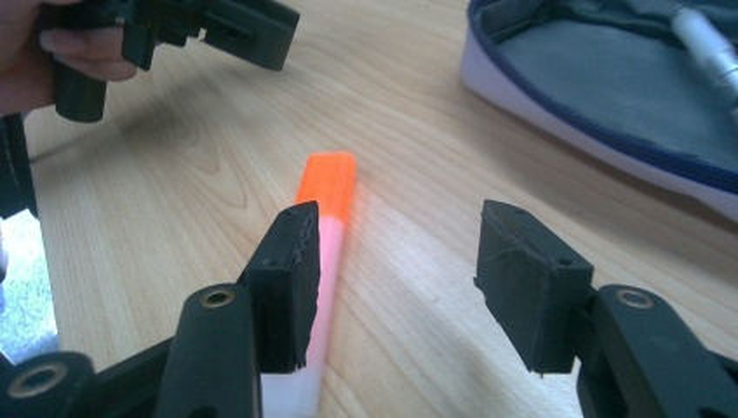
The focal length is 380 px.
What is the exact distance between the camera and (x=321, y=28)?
1.027 ft

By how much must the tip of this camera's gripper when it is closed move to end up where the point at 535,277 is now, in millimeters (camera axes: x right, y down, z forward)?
(24, 7, -39)

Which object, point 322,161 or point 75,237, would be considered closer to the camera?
point 322,161

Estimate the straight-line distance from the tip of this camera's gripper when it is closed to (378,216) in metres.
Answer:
0.064

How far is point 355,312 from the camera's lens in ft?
0.489

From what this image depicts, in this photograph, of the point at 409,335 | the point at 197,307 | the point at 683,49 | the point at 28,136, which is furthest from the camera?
the point at 28,136

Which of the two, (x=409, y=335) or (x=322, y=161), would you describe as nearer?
(x=409, y=335)

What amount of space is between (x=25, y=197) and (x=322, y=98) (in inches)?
8.45

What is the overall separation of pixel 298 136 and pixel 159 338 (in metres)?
0.128

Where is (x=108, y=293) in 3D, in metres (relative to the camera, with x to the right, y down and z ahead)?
(-0.124, 0.041, 0.179)

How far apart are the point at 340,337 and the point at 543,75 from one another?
16.8 cm

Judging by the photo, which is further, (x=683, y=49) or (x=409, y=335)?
(x=683, y=49)

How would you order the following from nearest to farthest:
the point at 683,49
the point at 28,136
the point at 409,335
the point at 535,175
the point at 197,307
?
the point at 197,307, the point at 409,335, the point at 535,175, the point at 683,49, the point at 28,136

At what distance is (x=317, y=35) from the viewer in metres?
0.305

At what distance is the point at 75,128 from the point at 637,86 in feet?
1.228

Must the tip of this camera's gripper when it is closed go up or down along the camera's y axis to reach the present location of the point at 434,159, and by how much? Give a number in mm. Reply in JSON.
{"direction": "up", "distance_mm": 32}

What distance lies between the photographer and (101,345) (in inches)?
6.35

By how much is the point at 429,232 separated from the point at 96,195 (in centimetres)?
20.3

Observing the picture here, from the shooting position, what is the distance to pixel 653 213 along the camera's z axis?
0.495ft

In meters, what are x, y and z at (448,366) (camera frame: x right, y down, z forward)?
(0.028, 0.054, 0.130)

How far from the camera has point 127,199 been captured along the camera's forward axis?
0.723 feet

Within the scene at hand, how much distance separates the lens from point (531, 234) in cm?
8.1

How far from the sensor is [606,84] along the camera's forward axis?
7.65 inches

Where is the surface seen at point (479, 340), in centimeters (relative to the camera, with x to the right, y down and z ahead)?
(3.9, 4.7, 13.3)

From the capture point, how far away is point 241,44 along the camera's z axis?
0.620ft

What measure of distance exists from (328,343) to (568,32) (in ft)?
0.730

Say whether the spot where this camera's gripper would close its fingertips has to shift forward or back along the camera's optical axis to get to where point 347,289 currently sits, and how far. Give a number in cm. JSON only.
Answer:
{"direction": "forward", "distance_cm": 4.3}
